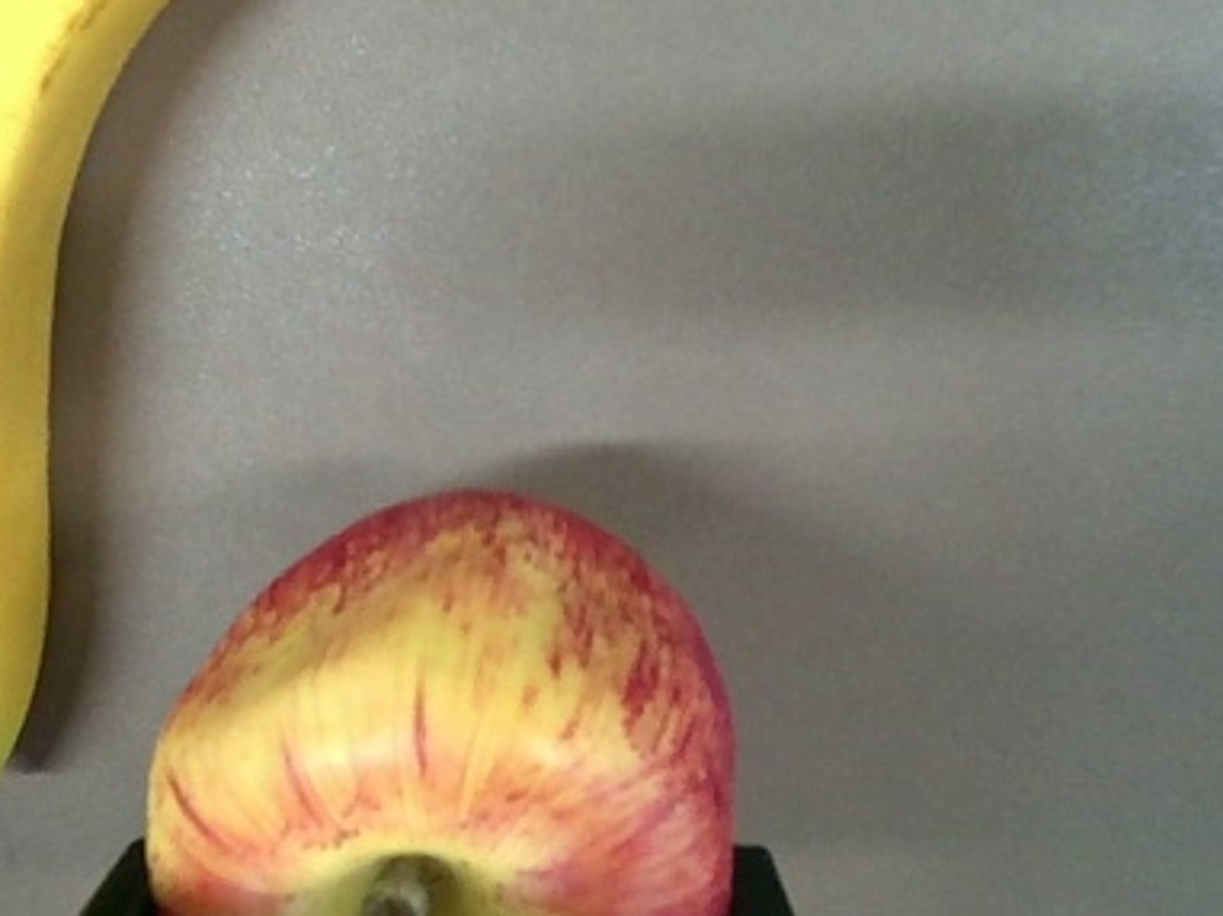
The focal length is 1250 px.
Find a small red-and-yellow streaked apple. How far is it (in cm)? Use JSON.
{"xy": [440, 808], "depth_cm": 12.3}
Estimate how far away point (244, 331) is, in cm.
20.2
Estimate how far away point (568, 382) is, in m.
0.198
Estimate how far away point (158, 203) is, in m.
0.199
